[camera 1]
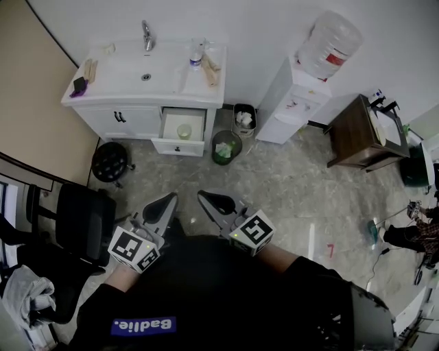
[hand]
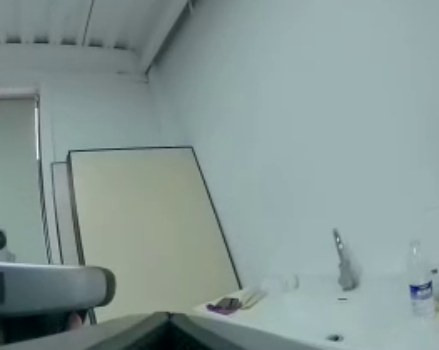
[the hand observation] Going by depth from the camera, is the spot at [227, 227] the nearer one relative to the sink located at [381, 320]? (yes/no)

no

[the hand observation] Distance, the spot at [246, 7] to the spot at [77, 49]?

roughly 148 cm

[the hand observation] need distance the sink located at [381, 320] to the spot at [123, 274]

roughly 121 cm

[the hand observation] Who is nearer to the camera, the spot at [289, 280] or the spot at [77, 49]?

the spot at [289, 280]

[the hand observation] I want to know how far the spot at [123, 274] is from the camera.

roughly 124 cm

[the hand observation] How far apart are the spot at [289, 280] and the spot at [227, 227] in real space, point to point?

roughly 59 cm

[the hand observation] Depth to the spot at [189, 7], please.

roughly 179 cm

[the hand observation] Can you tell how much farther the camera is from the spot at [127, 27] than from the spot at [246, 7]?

roughly 53 cm

